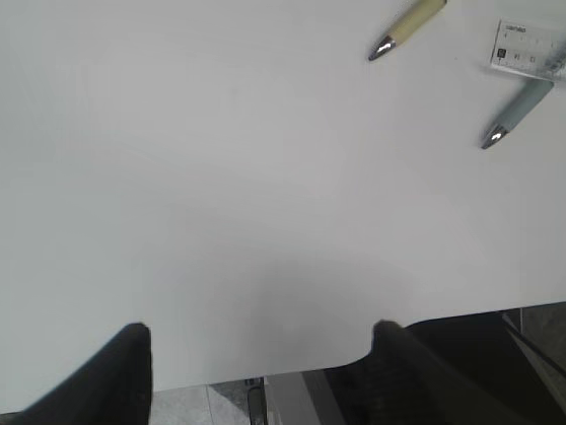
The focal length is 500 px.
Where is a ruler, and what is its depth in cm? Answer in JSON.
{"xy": [531, 51], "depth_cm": 31.6}
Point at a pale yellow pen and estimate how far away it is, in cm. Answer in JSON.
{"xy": [416, 20], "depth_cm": 30.3}
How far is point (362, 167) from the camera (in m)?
0.32
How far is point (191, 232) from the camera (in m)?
0.32
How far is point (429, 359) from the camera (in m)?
0.10
